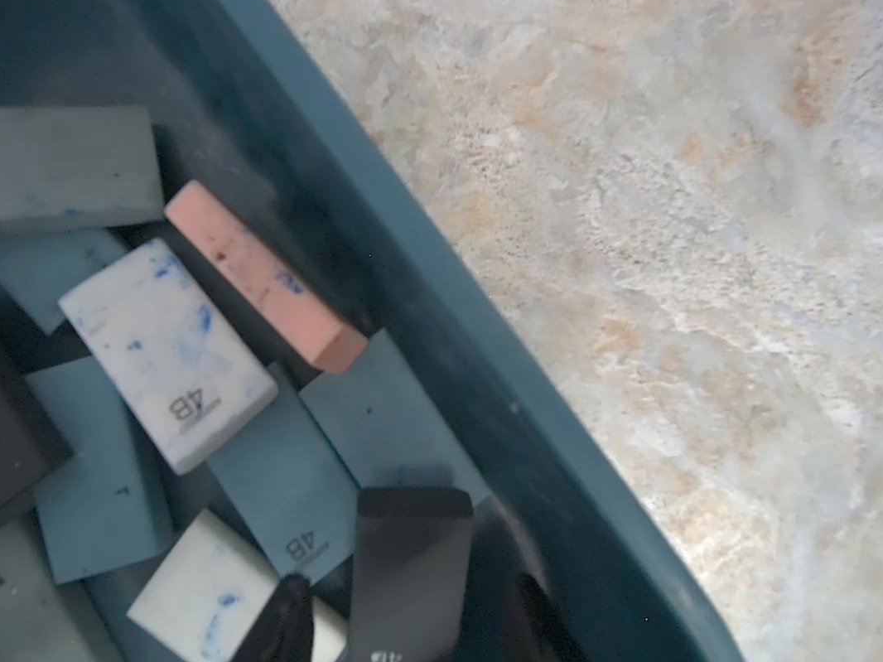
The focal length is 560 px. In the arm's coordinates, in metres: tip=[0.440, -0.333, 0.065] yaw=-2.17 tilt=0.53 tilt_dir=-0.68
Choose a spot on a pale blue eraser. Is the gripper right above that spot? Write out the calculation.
Pale blue eraser: at (381, 422)
Where the gripper would land: (407, 546)
Offset right in the picture ≈ -0.006 m
Offset up in the picture ≈ 0.021 m
Picture right, in the arm's axes = (cos(yaw), sin(yaw)) = (cos(-2.17), sin(-2.17)) = (-0.564, -0.826)
Picture up, in the arm's axes = (-sin(yaw), cos(yaw)) = (0.826, -0.564)
Move = offset right * picture right + offset up * picture up = -0.006 * (-0.564, -0.826) + 0.021 * (0.826, -0.564) = (0.021, -0.007) m
Goal = tip + move = (0.440, -0.333) + (0.021, -0.007) = (0.461, -0.340) m
Distance to move = sqrt(0.021^2 + (-0.007)^2) = 0.022 m
Lined up (within 0.02 m)? 0.022 >= 0.02, so no
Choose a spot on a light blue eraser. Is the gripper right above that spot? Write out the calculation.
Light blue eraser: at (282, 473)
Where the gripper would land: (407, 546)
Offset right in the picture ≈ -0.028 m
Offset up in the picture ≈ 0.011 m
Picture right, in the arm's axes = (cos(yaw), sin(yaw)) = (cos(-2.17), sin(-2.17)) = (-0.564, -0.826)
Picture up, in the arm's axes = (-sin(yaw), cos(yaw)) = (0.826, -0.564)
Move = offset right * picture right + offset up * picture up = -0.028 * (-0.564, -0.826) + 0.011 * (0.826, -0.564) = (0.025, 0.017) m
Goal = tip + move = (0.440, -0.333) + (0.025, 0.017) = (0.465, -0.316) m
Distance to move = sqrt(0.025^2 + 0.017^2) = 0.030 m
Lined up (within 0.02 m)? 0.030 >= 0.02, so no
